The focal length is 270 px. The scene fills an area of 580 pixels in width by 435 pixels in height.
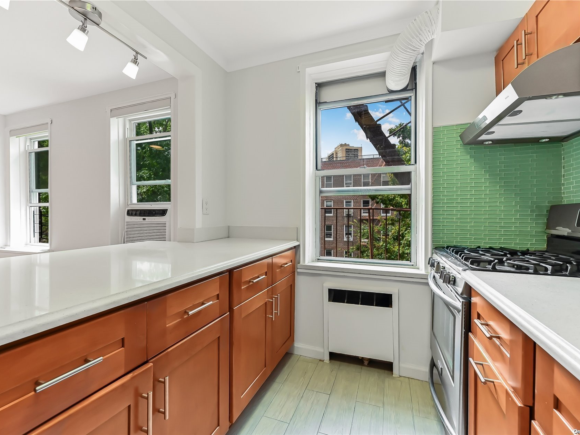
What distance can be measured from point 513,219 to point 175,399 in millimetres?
2076

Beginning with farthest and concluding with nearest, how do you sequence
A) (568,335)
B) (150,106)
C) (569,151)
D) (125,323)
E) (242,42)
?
(150,106) → (242,42) → (569,151) → (125,323) → (568,335)

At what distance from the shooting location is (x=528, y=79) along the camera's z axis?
97cm

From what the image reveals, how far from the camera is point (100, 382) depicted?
2.29 ft

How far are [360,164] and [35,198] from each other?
4.23m

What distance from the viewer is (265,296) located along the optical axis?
1620mm

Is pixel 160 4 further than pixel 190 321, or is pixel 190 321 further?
pixel 160 4

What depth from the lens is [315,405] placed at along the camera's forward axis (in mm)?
1616

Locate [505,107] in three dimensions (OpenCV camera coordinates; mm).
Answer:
(853, -436, 1097)

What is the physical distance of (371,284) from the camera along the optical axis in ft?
6.64

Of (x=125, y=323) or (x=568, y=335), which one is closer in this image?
(x=568, y=335)

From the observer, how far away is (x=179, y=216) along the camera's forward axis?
2088 mm

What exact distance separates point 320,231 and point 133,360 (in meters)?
1.80

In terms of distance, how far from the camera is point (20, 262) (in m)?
1.13

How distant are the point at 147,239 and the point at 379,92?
2.54m

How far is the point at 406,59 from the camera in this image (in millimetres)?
1817

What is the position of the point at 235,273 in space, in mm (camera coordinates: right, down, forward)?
(-268, 272, 1304)

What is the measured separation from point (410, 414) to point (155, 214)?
262cm

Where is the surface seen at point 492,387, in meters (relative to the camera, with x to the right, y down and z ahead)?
(0.70, 0.59, 0.96)

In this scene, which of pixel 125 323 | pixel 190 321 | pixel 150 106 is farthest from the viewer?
pixel 150 106

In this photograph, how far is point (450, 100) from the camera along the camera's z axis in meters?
1.85

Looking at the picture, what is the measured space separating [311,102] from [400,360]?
83.7 inches

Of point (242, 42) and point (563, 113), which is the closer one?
point (563, 113)
